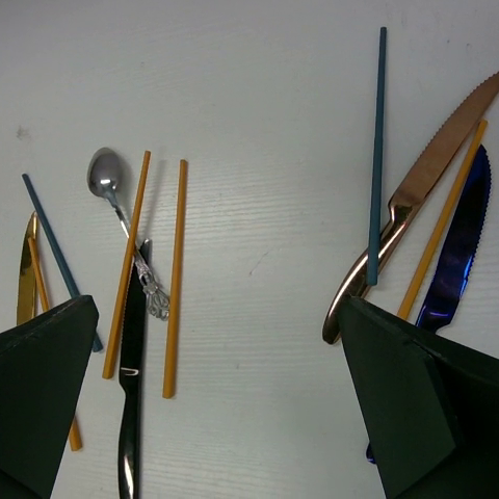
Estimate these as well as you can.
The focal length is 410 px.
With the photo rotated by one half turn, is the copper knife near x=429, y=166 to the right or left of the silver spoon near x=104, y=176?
Left

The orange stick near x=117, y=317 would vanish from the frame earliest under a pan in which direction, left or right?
Right

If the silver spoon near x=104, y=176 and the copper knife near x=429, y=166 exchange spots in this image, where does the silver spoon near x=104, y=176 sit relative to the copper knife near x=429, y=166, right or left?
Right

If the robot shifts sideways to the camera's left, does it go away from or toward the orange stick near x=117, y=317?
Toward

